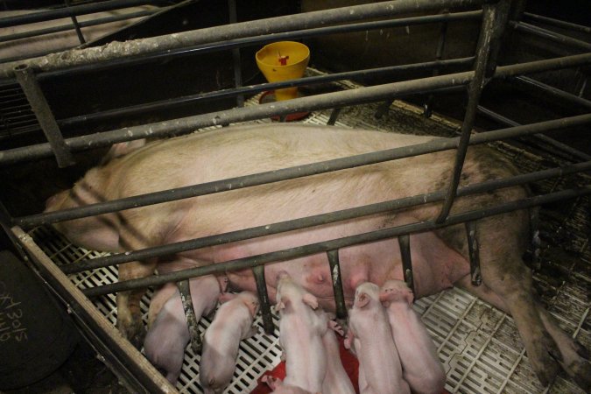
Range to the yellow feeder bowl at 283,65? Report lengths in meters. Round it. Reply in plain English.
The yellow feeder bowl at 283,65 sits 2.50 m from the camera.

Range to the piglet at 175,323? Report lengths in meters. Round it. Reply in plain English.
The piglet at 175,323 sits 1.71 m from the camera.

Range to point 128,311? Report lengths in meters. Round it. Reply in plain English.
Point 128,311 sits 1.80 m from the camera.

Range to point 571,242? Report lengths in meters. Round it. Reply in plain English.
Point 571,242 sits 2.04 m from the camera.

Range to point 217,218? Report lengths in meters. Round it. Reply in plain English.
Point 217,218 sits 1.82 m from the camera.

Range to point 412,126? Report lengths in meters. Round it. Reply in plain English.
Point 412,126 sits 2.56 m from the camera.

